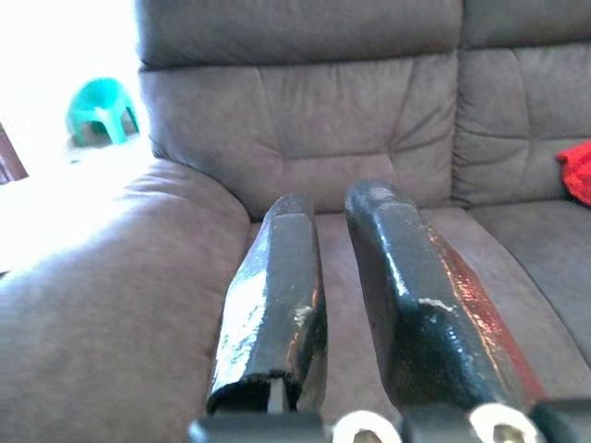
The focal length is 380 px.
Question: Find the distance between the point at (x=455, y=31) and the camera. (Unit: millimetres) Tell me briefly.
Answer: I'd say 739 mm.

Question: I'd like the distance from the camera to the point at (x=192, y=380). (Unit: millimetres) Tell me briefly.
Answer: Estimated at 410 mm.

Question: 1000 mm — is the point at (x=180, y=29) closer than that to the camera?
Answer: Yes.

Question: Which is farther from the spot the photo was taken from, the point at (x=150, y=146) or the point at (x=18, y=282)? Tell me briefly.
Answer: That's the point at (x=150, y=146).

